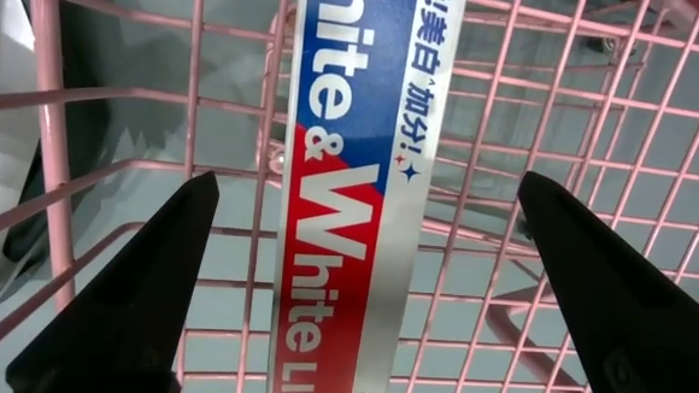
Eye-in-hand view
Question: What is the direct line distance between the cart at pixel (57, 200) and pixel (215, 78), in mm?
Answer: 661

Question: From the viewpoint of this shot, is the cart at pixel (57, 200) under 50 mm away?
Answer: no

Question: Give an estimate of the distance between pixel (9, 74) and pixel (39, 250). Answer in mm.
Answer: 323

Question: Tell me which of pixel (131, 125) and pixel (441, 28) is more distant from the lens.
Answer: pixel (131, 125)

